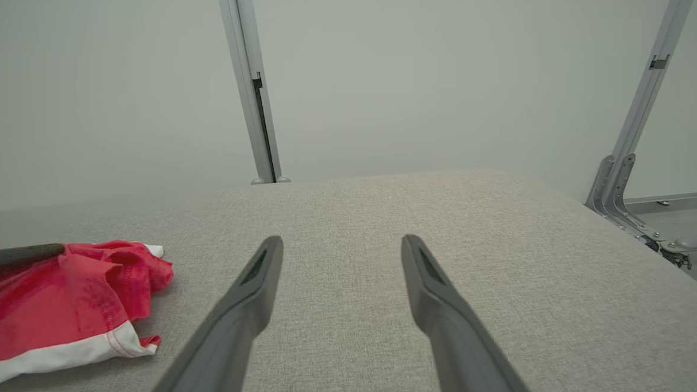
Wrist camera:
Question: Give me the range from the camera to pixel 535,87.
Answer: 75 cm

Question: Which of pixel 544,334 and pixel 597,172 is at the greater distance from the camera?
Answer: Pixel 597,172

Question: At what distance from the camera does the garment located at 44,301 appear?
Answer: 18 cm

Question: how much farther is pixel 318,36 compared to pixel 535,277
Answer: 41 cm

